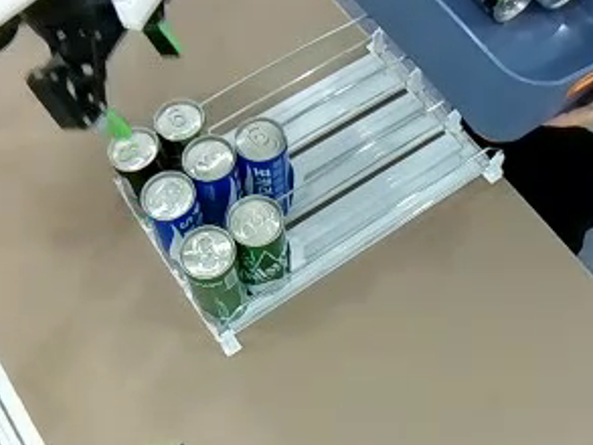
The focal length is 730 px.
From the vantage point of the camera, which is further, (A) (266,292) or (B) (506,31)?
(A) (266,292)

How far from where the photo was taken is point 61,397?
29.01 inches

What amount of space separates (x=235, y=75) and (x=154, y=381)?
394 mm

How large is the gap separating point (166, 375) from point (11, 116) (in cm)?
41.2

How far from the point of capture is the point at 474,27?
667 mm

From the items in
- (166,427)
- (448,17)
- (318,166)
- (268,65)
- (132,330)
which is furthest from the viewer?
(268,65)

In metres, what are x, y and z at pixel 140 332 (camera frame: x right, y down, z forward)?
(-0.169, 0.117, 0.765)

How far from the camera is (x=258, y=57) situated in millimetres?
919

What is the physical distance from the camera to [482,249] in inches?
31.11

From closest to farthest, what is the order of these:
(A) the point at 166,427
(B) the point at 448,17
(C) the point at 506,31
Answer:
(B) the point at 448,17, (C) the point at 506,31, (A) the point at 166,427

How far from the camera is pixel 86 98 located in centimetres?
55.6

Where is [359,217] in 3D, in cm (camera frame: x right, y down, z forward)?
(6.9, -0.6, 80.8)

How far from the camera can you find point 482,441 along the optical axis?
0.697 metres

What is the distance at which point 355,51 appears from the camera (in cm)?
91.8

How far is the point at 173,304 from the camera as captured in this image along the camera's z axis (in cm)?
77.8

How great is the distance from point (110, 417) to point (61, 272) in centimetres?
17.9

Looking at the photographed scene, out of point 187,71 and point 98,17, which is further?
point 187,71

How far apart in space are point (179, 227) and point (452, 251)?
30.3 cm

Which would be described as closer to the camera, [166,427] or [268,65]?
[166,427]

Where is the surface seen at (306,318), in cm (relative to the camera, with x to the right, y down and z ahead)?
(1.0, 10.1, 76.3)

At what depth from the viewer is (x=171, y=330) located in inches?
30.10

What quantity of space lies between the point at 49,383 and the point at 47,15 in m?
0.415

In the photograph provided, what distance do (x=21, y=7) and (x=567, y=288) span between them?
618mm
